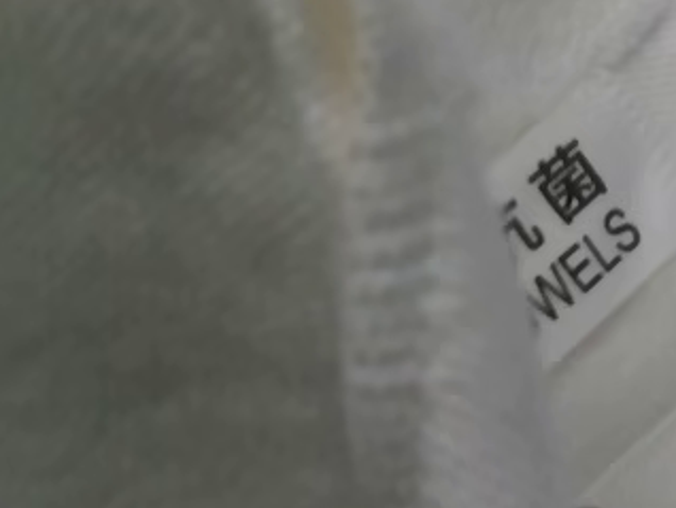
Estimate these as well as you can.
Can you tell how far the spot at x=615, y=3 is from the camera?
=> 0.201m
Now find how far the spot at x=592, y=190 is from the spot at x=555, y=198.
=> 0.006m
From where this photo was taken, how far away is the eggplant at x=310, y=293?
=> not visible
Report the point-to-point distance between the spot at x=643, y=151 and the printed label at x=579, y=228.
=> 0.017m
